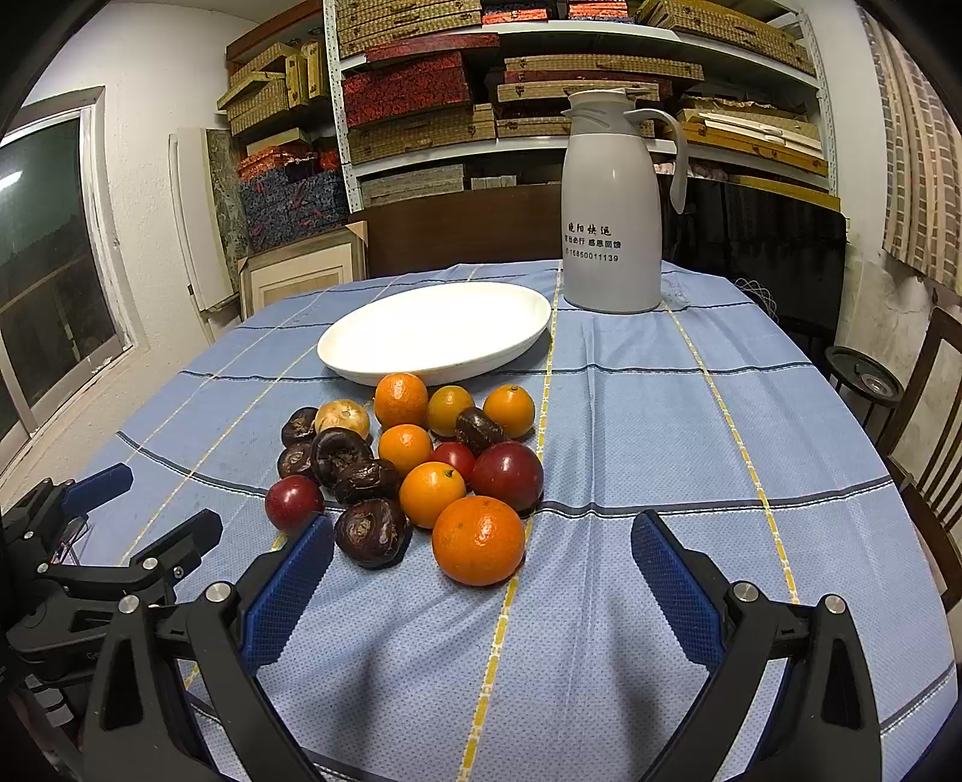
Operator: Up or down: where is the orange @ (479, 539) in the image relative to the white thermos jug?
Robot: Down
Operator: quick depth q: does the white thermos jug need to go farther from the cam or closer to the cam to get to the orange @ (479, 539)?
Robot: Closer
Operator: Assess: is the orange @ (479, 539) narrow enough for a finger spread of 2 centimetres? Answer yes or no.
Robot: No
